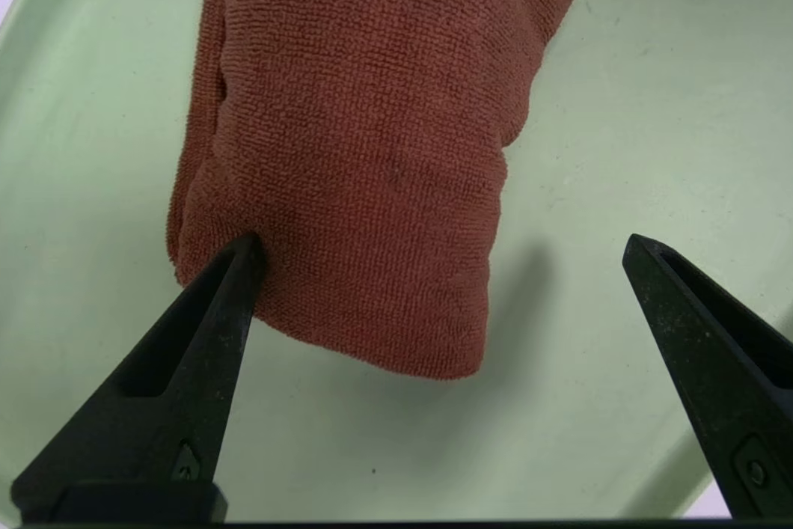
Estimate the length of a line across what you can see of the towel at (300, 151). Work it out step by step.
True size ≈ 8.7 cm
Opposite edges: (187, 132), (503, 185)
Size in the image = √((503 - 187)² + (185 - 132)²) = 320 px
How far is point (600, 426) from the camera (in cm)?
16.4
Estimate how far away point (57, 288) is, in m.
0.171
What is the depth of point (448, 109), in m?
0.104
